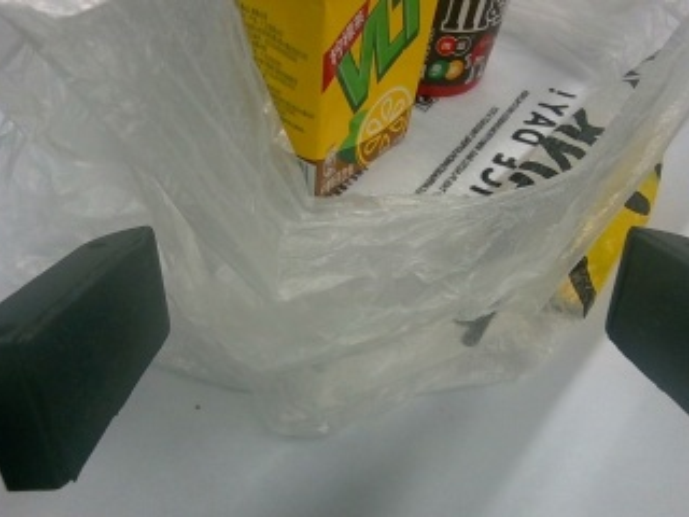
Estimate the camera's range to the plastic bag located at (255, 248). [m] 0.158
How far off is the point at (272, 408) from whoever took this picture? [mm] 140
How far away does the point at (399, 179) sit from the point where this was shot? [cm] 20.1
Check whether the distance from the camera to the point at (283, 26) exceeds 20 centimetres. no
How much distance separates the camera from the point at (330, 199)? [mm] 190
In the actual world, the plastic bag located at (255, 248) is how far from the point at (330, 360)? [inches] 1.8
